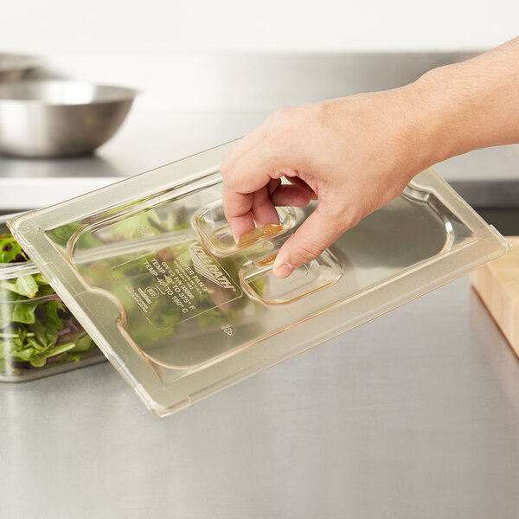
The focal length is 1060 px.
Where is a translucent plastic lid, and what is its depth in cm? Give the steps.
Location: (232, 288)
Endpoints: (52, 285), (505, 250)
Apparent span = sqrt((505 - 52)^2 + (285 - 250)^2) = 454 px
True span ≈ 33.5 cm
Depth = focal length * true span / apparent span = 1060 * 33.5 / 454 = 78.2 cm
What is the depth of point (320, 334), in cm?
73.7
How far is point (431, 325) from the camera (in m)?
0.920
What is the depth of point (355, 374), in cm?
84.9
